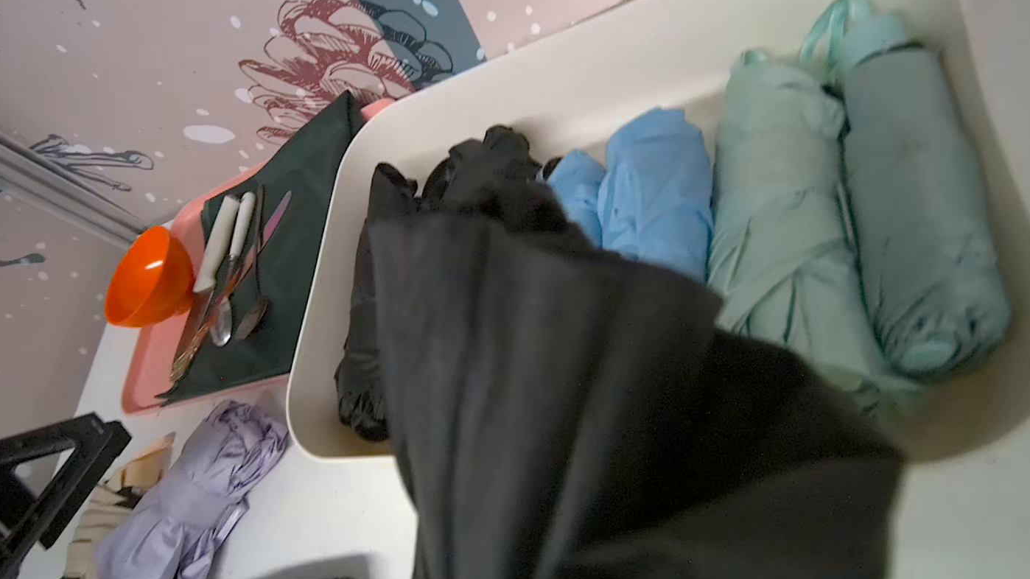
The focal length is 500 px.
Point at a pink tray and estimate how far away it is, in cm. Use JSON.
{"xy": [155, 359], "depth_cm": 57.6}
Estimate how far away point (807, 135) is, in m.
0.242
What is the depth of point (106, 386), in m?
0.623
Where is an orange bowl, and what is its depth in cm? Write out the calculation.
Position in the image: (150, 288)
Edges: (145, 326), (157, 226)
Span in the image = √((157 - 145)² + (326 - 226)²) = 101 px
True span ≈ 11.1 cm
Depth = focal length × true span / span in the image = 500 × 11.1 / 101 = 55.0 cm
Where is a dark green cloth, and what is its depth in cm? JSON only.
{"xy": [303, 166], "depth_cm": 54.3}
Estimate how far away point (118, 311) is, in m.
0.550
